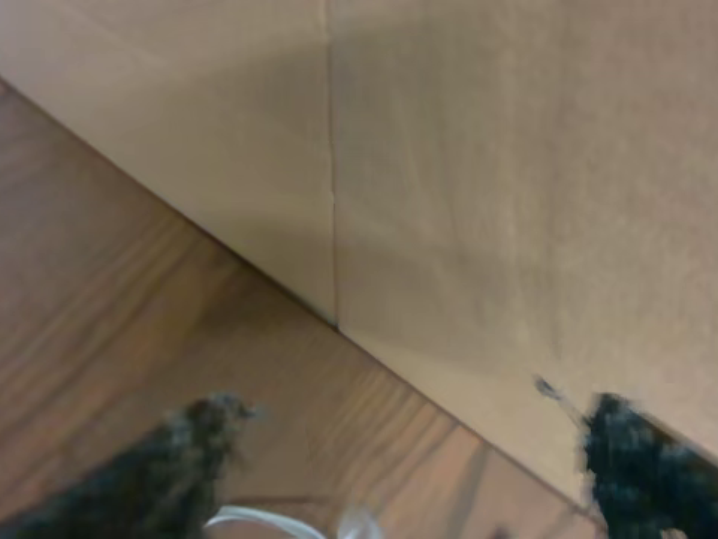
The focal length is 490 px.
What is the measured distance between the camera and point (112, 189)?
15.06 inches

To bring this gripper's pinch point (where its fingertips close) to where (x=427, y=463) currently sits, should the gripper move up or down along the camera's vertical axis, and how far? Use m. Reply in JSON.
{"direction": "down", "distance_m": 0.086}

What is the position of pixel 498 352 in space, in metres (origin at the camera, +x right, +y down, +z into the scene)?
(0.064, 0.038, 0.216)

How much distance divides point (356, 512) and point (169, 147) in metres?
0.241

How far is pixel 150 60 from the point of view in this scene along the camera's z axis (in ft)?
0.756

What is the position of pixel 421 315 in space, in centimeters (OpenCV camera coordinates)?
(3.1, 2.2, 23.8)

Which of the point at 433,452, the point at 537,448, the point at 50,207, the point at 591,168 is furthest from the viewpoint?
the point at 50,207

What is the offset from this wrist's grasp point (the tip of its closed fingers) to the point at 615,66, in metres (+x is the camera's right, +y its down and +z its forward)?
(0.047, -0.077, 0.002)

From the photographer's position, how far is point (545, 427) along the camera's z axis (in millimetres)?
242

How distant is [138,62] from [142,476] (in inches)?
8.83

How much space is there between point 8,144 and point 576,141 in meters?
0.439

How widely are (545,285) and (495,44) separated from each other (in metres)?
0.082

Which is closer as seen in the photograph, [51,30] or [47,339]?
[51,30]

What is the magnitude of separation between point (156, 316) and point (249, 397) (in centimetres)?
8.6

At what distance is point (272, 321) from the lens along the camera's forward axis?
33.7 cm

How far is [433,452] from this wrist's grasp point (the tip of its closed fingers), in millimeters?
225

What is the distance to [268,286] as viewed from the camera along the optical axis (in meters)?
0.348

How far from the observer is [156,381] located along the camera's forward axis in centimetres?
31.7

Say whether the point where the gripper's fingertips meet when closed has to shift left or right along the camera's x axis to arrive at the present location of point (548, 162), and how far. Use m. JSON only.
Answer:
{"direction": "right", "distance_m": 0.043}

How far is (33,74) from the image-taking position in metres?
0.360

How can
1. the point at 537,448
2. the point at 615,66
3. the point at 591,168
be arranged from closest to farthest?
the point at 615,66 < the point at 591,168 < the point at 537,448

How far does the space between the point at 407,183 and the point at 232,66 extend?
8.3cm

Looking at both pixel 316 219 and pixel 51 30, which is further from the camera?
pixel 51 30

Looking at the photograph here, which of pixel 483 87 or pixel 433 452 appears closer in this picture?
pixel 483 87

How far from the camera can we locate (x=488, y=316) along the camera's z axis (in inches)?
7.83

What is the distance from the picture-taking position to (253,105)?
201 mm

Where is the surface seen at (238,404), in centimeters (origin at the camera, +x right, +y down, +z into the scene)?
(-7.5, 8.5, 31.1)
